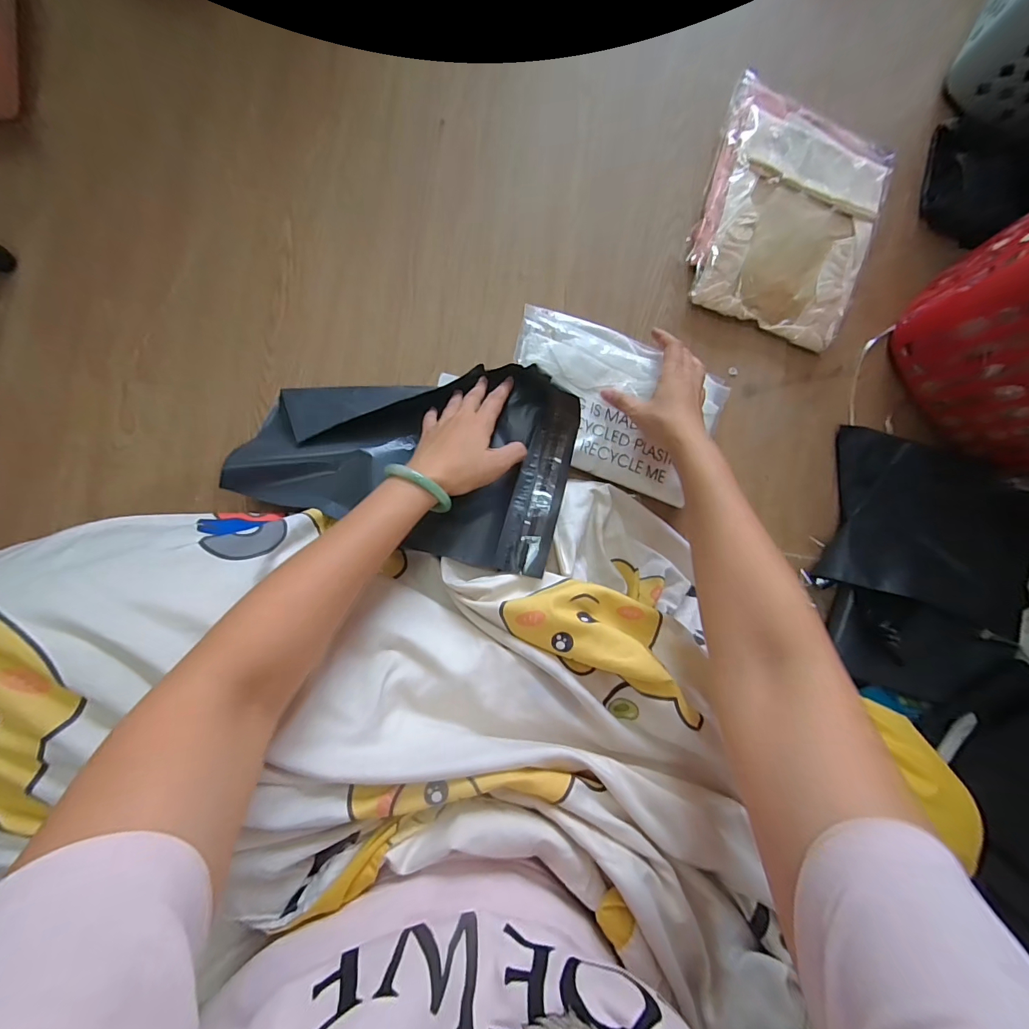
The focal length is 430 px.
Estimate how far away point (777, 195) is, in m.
0.552
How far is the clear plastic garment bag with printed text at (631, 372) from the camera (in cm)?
53.1
